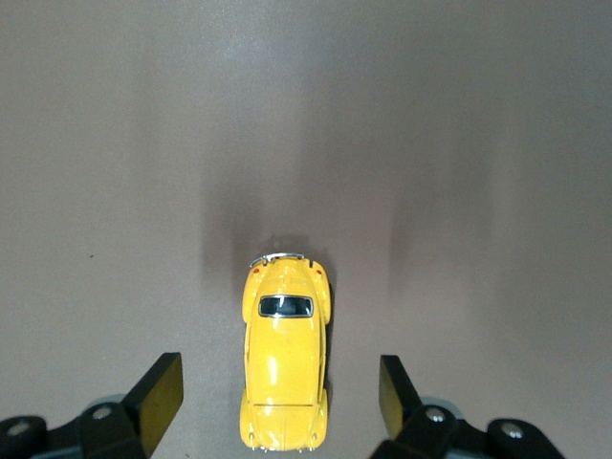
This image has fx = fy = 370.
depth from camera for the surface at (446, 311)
213 mm.
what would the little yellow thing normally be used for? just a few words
playing with or collecting
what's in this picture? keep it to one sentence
a yellow toy car sits on a plain grey surface, with two black gripper fingers showing at the bottom corners.
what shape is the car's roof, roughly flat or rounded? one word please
rounded
